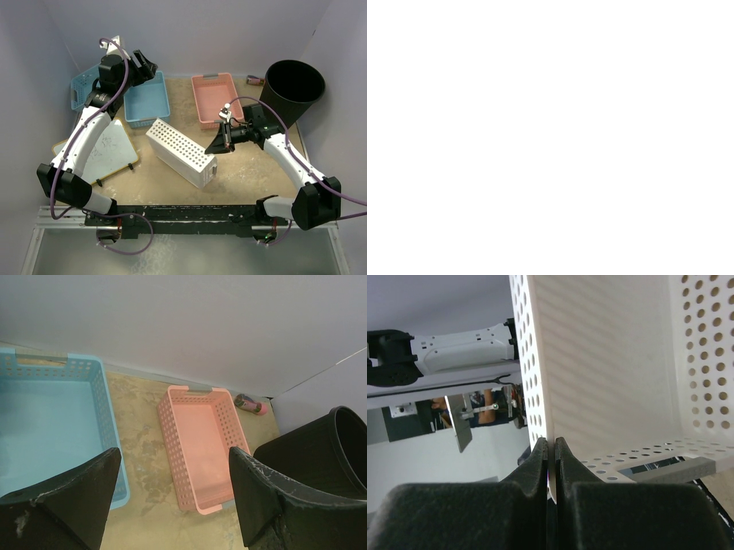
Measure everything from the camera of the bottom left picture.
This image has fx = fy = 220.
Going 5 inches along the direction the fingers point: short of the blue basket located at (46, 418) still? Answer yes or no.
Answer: yes
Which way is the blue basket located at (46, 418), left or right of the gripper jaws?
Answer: left
